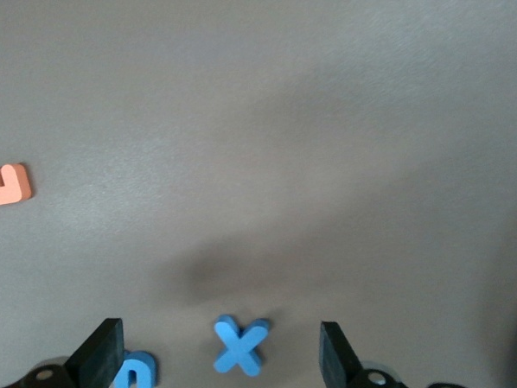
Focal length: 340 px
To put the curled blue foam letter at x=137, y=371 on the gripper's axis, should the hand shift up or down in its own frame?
Down.
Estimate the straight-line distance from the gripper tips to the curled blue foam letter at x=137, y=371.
Approximately 2.6 inches.
